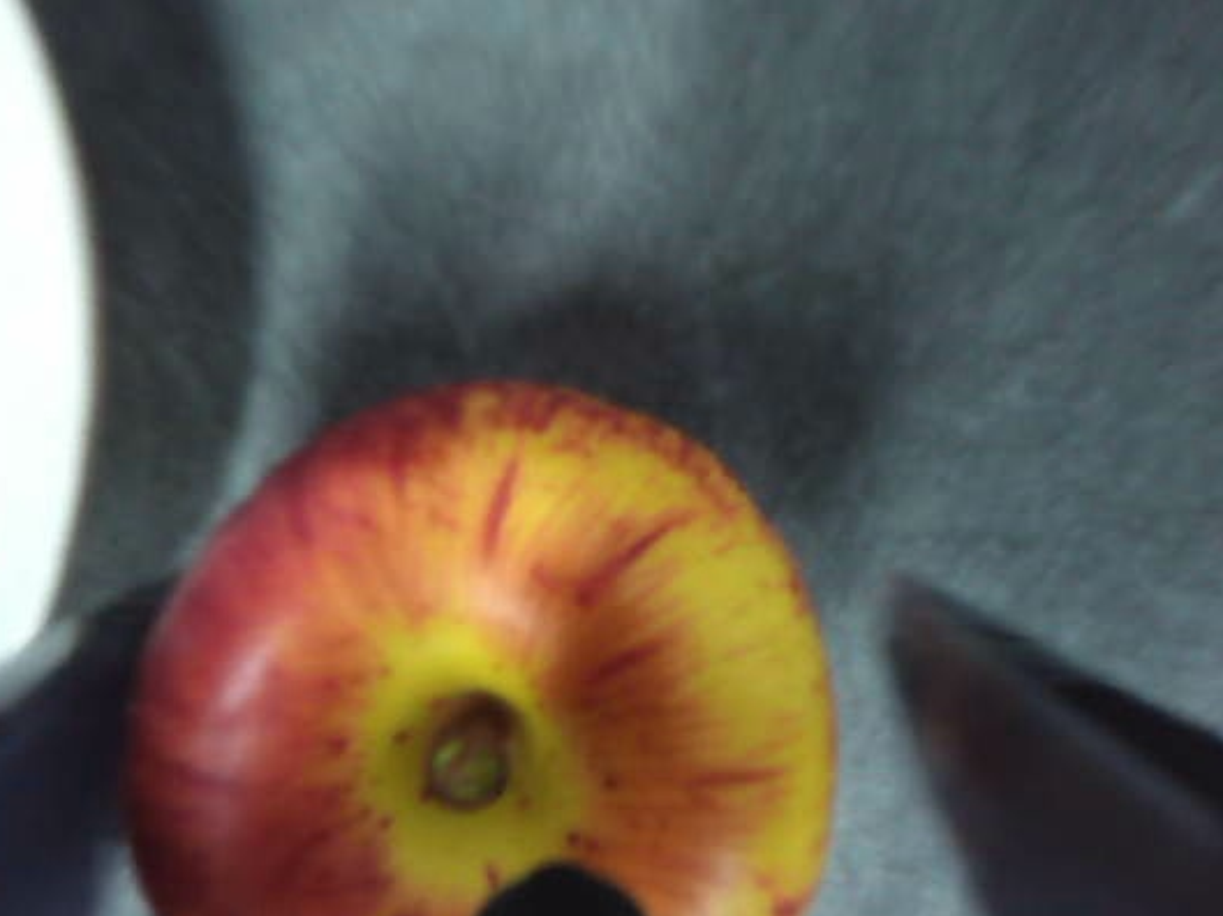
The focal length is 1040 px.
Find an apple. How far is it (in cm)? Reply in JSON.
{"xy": [495, 639], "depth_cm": 9.0}
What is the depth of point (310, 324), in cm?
15.3
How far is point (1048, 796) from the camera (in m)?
0.100
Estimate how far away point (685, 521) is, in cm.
9.5
